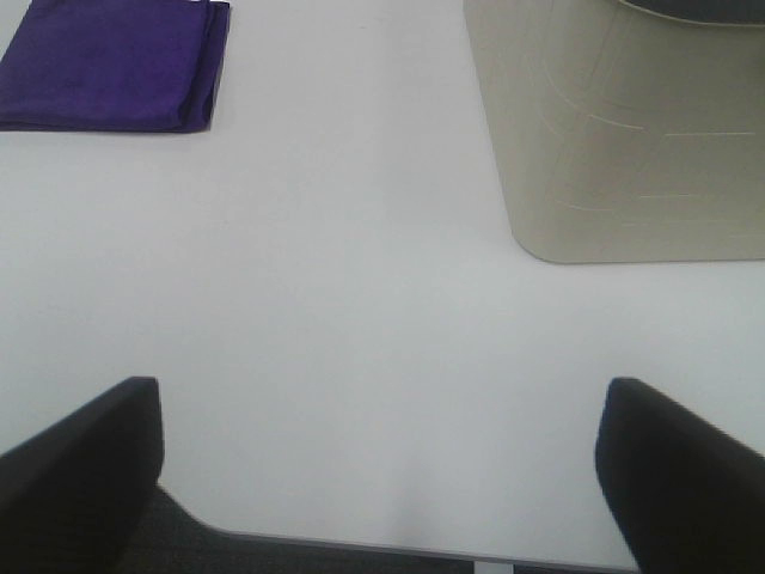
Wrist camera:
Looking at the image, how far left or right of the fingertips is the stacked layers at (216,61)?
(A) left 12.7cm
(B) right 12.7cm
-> A
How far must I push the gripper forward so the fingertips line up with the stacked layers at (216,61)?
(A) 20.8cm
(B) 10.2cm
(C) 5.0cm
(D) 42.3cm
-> D
